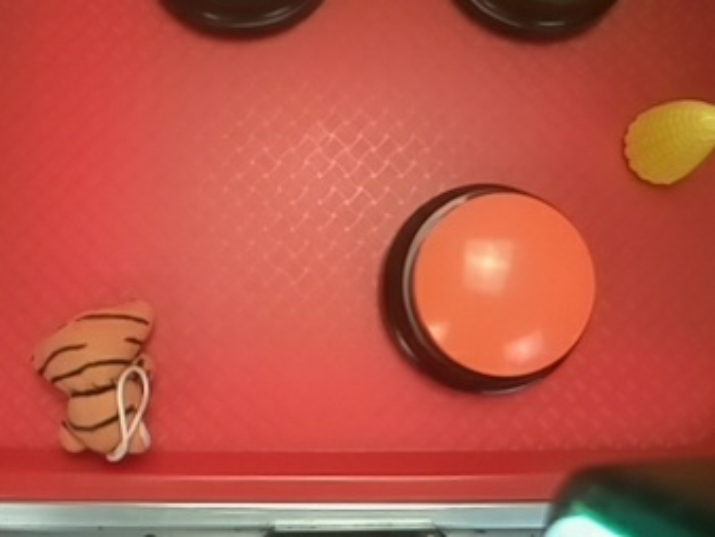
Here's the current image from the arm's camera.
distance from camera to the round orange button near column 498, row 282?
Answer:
I'd estimate 26.8 cm.
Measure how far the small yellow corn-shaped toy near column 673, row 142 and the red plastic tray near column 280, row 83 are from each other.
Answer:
Looks like 16.5 cm.
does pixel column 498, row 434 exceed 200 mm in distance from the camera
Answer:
yes
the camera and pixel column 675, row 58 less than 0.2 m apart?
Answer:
no
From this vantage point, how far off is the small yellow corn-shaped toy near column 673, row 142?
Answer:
Maybe 29.4 cm.
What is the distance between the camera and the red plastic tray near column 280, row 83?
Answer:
31.1 cm from the camera.
